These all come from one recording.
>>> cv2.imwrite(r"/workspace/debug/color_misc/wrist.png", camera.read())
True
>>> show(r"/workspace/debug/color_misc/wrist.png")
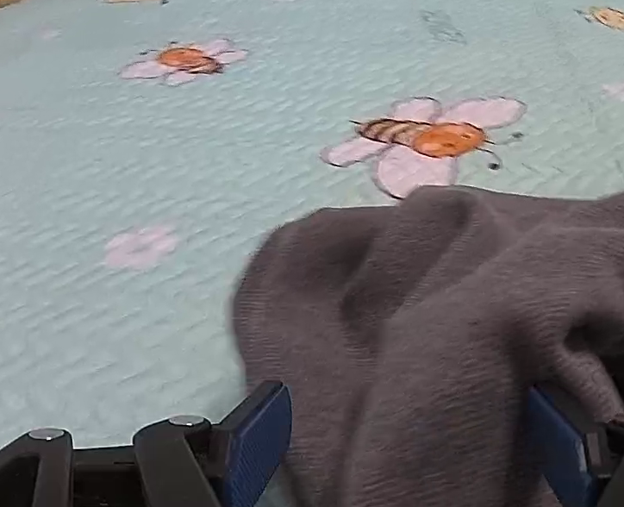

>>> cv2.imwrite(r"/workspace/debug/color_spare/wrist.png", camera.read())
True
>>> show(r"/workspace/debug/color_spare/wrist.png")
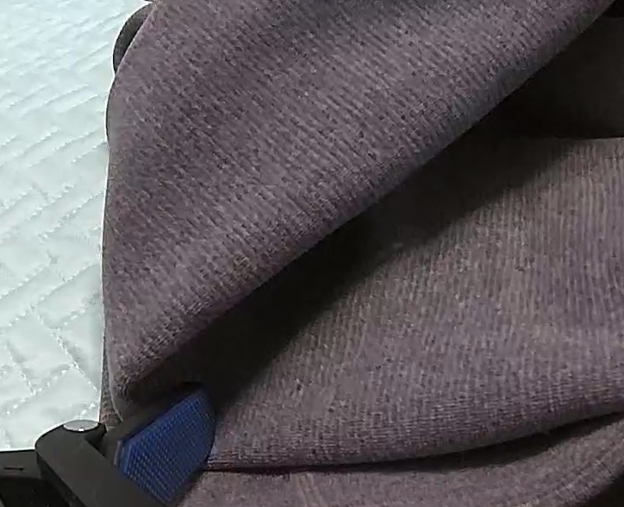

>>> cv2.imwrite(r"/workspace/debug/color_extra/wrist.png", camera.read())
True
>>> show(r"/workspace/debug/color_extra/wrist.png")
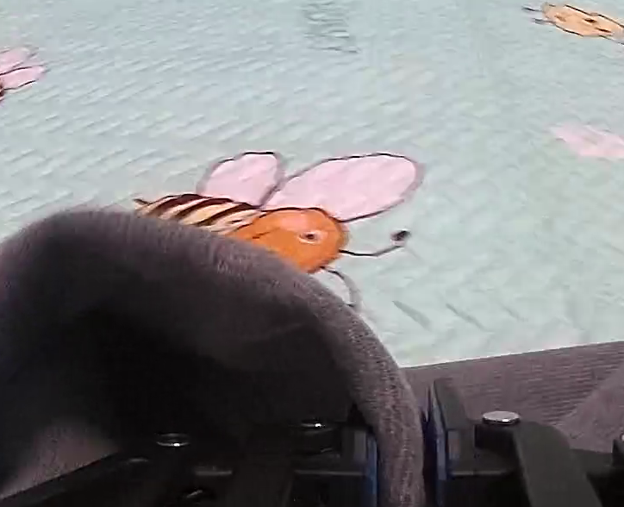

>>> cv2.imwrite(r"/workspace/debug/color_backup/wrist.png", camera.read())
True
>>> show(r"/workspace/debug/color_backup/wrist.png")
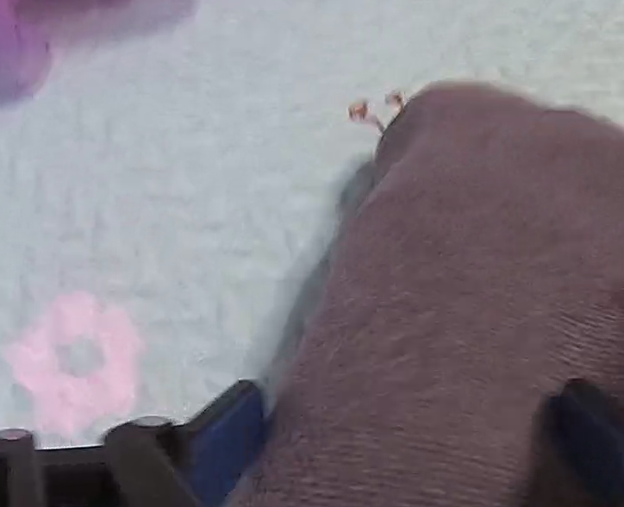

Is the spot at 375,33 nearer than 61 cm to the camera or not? Yes
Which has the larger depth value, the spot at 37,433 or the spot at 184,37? spot at 184,37
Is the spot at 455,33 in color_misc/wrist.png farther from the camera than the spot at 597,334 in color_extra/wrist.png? Yes
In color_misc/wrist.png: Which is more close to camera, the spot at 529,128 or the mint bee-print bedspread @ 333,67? spot at 529,128
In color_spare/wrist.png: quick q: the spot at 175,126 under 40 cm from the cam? Yes
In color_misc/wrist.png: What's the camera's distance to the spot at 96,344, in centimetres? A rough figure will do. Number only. 35
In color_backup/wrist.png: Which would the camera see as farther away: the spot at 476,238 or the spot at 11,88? spot at 11,88
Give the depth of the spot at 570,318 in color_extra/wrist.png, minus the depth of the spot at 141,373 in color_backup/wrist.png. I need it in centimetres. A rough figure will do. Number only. 7
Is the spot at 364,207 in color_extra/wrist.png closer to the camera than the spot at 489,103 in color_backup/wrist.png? No
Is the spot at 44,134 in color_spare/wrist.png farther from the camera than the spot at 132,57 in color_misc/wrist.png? No
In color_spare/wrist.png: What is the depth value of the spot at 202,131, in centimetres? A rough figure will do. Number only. 15
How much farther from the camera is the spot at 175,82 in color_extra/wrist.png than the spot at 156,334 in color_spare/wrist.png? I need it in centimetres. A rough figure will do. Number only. 31
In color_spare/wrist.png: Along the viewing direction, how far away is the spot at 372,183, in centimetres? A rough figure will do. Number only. 14
